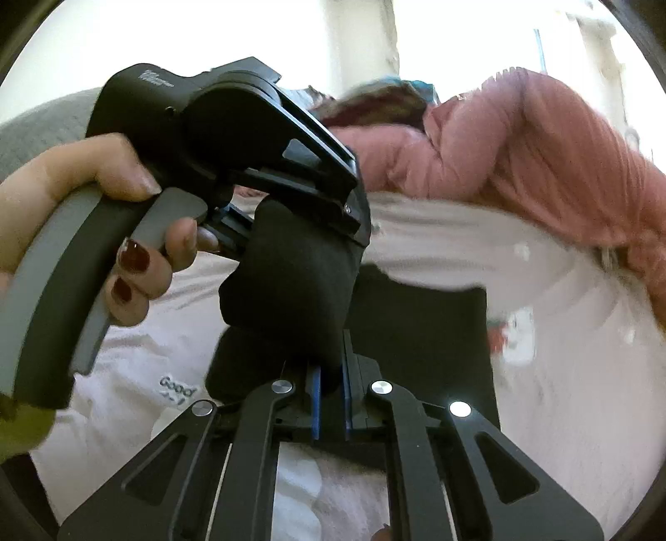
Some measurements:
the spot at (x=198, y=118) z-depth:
2.7 in.
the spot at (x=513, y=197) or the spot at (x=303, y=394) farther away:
The spot at (x=513, y=197).
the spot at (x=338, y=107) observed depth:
23.3 in.
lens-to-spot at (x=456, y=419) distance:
2.4 in.
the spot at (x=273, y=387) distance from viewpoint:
3.1 in.
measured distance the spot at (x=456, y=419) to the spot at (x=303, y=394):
2.0 in.
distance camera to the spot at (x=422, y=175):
18.9 in.
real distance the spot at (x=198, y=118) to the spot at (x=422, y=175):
19.6 in.
